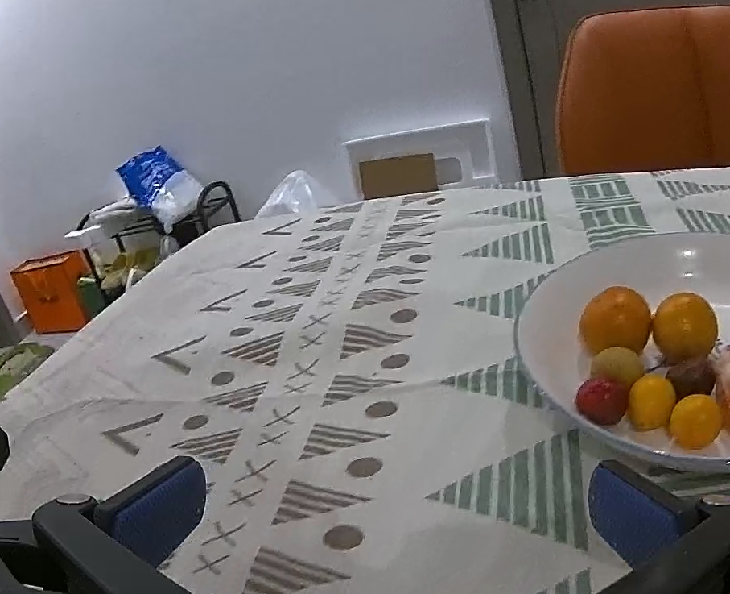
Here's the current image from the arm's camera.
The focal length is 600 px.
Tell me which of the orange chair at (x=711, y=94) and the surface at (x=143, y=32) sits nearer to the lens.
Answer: Should be the orange chair at (x=711, y=94).
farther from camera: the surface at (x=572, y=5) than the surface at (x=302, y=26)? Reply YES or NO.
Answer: NO
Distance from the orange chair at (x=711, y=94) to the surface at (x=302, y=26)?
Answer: That's roughly 1.37 m.
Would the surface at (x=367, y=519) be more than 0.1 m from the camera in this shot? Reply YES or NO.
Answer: YES
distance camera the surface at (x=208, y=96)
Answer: About 1.97 m from the camera.
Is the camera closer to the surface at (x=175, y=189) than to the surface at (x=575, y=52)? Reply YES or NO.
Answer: NO
